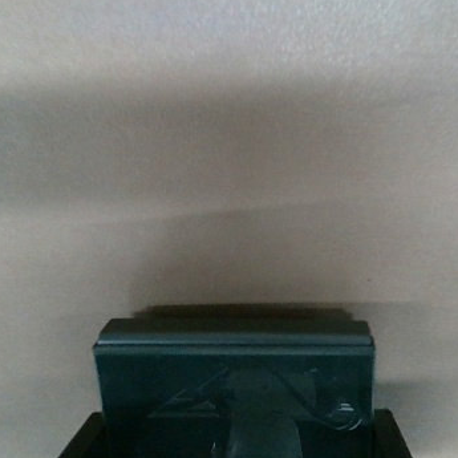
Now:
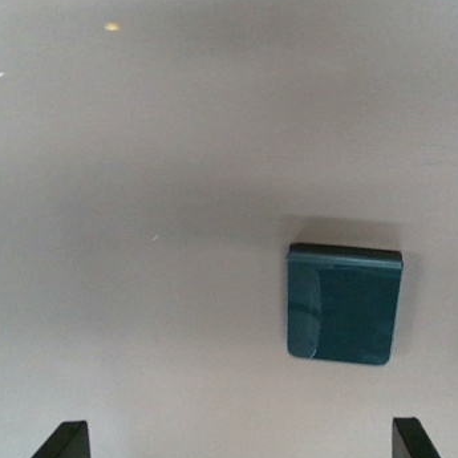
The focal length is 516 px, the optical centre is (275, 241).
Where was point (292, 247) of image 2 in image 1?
[108, 330]
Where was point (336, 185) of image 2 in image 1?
[189, 174]
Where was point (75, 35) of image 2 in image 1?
out of view
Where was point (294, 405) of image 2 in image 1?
out of view
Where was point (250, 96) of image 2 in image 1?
out of view
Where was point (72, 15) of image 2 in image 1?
out of view
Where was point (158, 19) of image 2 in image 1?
out of view
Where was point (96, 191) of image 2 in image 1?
out of view
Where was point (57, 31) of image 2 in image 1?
out of view
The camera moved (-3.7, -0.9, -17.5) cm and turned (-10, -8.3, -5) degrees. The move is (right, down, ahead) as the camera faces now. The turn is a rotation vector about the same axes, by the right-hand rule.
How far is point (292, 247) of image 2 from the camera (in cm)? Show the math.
Match in image 1: (108, 330)
Lens distortion: small
Without the rotation = (108, 330) rotated by (10, 8.3, 5) degrees = (186, 227)
Parallax in x = 186 − 292 = -106 px
Pixels from centre = 186 − 275 = -89 px
Depth = (focal length × move right − pixels from centre × move ahead) ÷ parallax = (516 × (-3.7) − (-89) × (-17.5)) ÷ (-106) = (-1909.2 − 1557.5) ÷ (-106) = -3466.7 ÷ (-106) = 32.7 cm
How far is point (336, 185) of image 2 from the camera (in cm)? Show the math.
Match in image 1: (189, 174)
Lens distortion: small
Without the rotation = (189, 174) rotated by (10, 8.3, 5) degrees = (273, 77)
Parallax in y = 77 − 185 = -108 px
Pixels from centre = 77 − 241 = -164 px
Depth = (focal length × move down − pixels from centre × move ahead) ÷ parallax = (516 × (-0.9) − (-164) × (-17.5)) ÷ (-108) = (-464.4 − 2870) ÷ (-108) = -3334.4 ÷ (-108) = 30.9 cm
